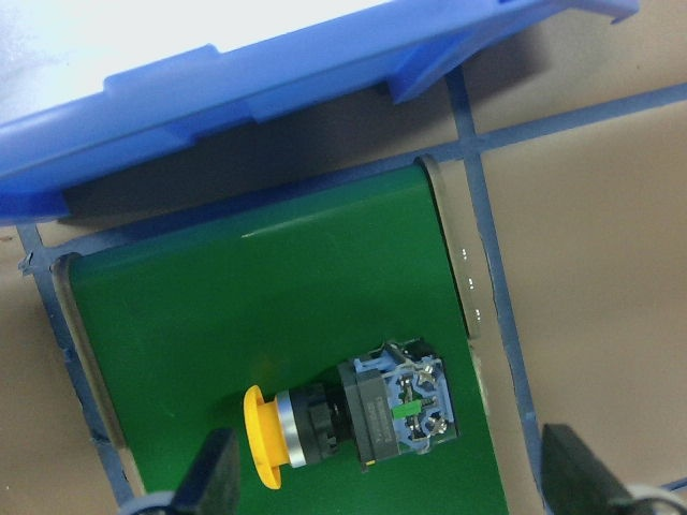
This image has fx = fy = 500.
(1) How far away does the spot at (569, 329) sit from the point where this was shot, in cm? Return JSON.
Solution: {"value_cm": 29.9}
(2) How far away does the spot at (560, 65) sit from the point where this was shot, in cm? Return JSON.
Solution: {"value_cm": 27.8}
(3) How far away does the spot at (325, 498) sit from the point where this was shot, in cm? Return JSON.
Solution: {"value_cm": 22.0}
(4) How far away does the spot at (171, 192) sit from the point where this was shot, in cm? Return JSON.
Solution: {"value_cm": 26.3}
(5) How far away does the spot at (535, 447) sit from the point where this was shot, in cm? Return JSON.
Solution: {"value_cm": 30.7}
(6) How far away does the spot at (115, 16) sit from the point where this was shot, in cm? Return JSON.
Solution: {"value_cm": 22.1}
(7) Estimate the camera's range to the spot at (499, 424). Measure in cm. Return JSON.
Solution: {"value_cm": 30.3}
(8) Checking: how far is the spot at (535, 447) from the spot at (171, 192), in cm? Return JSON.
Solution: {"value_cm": 26.2}
